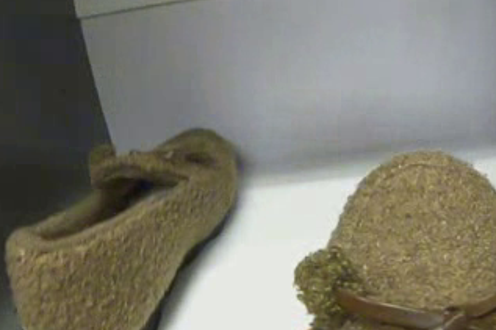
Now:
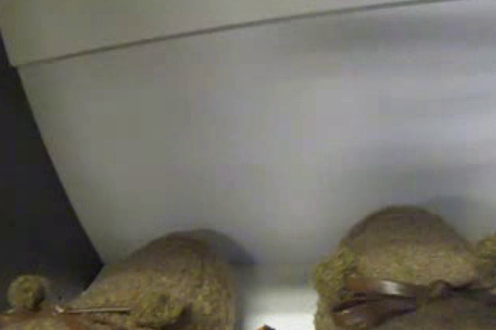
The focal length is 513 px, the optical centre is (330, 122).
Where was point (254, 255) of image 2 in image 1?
[243, 147]
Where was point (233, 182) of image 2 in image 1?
[232, 96]
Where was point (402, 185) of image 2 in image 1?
[348, 95]
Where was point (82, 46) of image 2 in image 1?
[130, 4]
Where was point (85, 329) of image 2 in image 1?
[157, 154]
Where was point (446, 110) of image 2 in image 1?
[370, 45]
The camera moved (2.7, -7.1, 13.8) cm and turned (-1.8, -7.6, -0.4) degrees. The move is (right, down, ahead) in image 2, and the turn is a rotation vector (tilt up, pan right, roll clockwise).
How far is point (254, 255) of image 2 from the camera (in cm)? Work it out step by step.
Match in image 1: (243, 147)
Lens distortion: too large to triangulate
Depth by eye ≈ 28.2 cm
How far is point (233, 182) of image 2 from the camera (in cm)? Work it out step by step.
Match in image 1: (232, 96)
Lens distortion: too large to triangulate
Depth by eye ≈ 26.0 cm
